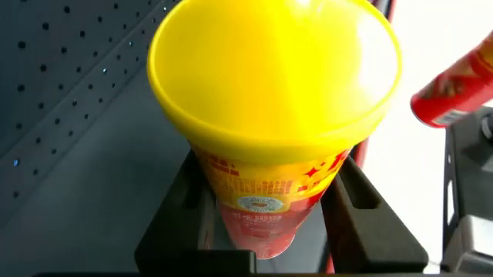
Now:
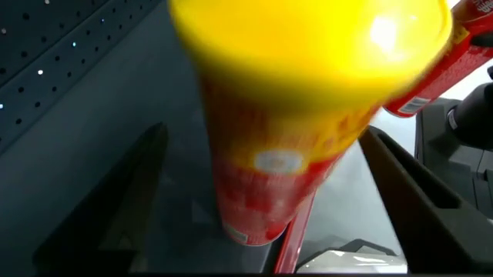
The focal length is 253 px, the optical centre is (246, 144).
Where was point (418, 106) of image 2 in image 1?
[453, 118]
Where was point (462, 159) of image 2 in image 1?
out of view
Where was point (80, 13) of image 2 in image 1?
[111, 39]
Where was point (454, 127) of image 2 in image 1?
[488, 135]
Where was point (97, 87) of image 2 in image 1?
[128, 111]
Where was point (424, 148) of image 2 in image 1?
[455, 157]
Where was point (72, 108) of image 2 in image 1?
[106, 135]
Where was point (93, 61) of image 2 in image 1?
[122, 85]
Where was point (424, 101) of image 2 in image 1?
[461, 114]
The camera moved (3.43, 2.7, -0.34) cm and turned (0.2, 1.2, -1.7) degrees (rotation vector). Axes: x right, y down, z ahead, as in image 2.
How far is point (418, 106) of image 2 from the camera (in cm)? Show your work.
Same point in image 1: (453, 118)
Lens distortion: small
With the camera's turn undone = (453, 118) rotated by (-0.2, -1.2, 1.7) degrees = (445, 125)
Shift in x = 445 - 418 = 27 px
Pixels from centre = 445 - 246 = 199 px
Depth = (focal length × move right - pixels from centre × move ahead) / shift = (253 × 3.43 - 199 × (-0.34)) / 27 = (867.79 - (-67.66)) / 27 = 935.45 / 27 = 34.6 cm
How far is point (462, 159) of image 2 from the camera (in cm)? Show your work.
Same point in image 1: out of view, so can't triangulate
Depth ≈ 38.7 cm
